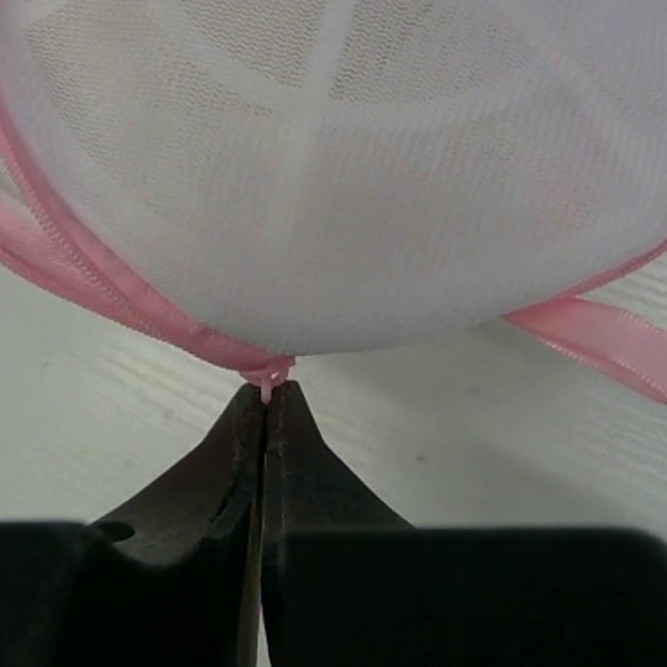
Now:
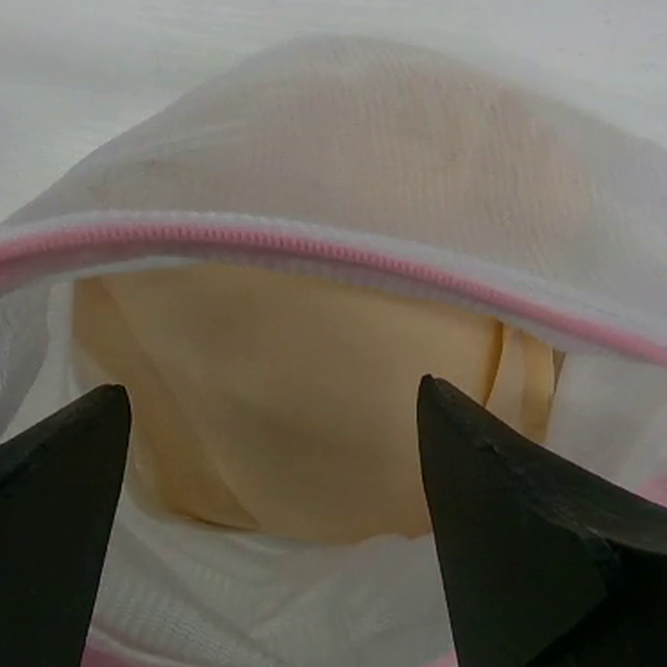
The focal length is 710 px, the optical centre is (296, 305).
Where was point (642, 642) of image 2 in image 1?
on the gripper
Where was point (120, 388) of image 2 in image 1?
on the gripper
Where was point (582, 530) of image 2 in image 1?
on the gripper
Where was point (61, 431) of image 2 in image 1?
on the gripper
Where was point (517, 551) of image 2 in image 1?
on the gripper
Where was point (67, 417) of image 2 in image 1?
on the gripper
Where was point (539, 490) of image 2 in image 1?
on the gripper
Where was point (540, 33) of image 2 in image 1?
out of view
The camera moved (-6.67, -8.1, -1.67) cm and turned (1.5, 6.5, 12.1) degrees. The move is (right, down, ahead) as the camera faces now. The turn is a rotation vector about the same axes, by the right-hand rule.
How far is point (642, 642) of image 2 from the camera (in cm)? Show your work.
Same point in image 1: it moves with the camera, so can't triangulate
Depth by eye ≈ 5.6 cm
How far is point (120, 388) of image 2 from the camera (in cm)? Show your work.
Same point in image 1: it moves with the camera, so can't triangulate
Depth by eye ≈ 14.4 cm
